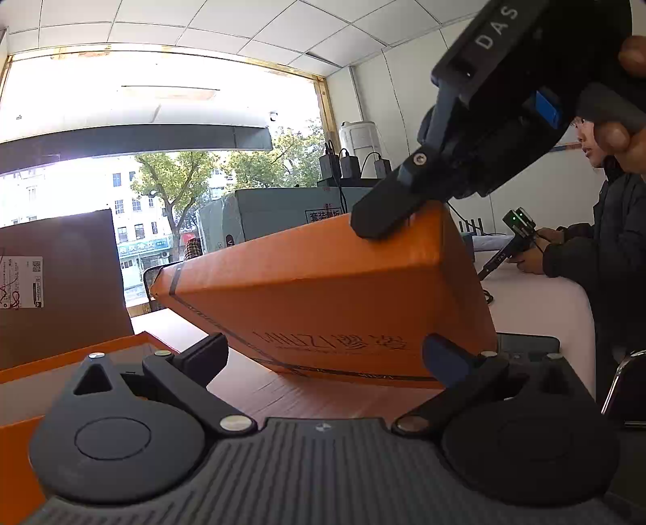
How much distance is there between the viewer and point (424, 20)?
1.991 m

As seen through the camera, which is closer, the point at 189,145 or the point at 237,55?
the point at 237,55

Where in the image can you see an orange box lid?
(323,283)

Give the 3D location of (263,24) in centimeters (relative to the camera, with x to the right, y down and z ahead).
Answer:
(-50.4, -196.9, 188.3)

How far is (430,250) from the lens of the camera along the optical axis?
0.375 ft

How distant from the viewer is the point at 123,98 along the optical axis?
7.848 feet

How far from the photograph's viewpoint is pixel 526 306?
1.426 ft

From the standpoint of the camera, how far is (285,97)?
140.13 inches

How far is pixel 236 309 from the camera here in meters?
0.211

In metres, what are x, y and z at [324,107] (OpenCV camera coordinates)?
(-0.002, -1.792, 3.166)

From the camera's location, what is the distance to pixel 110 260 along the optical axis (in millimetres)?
405

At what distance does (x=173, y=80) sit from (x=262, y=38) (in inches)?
43.26

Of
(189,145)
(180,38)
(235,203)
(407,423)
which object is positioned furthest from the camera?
(189,145)

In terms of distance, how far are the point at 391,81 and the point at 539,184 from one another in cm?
176.1

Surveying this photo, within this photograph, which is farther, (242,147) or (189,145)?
(242,147)

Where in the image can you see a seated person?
(614, 242)

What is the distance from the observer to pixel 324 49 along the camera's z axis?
2464mm

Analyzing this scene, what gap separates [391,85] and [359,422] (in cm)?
325.0

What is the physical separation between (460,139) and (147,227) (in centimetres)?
413.2
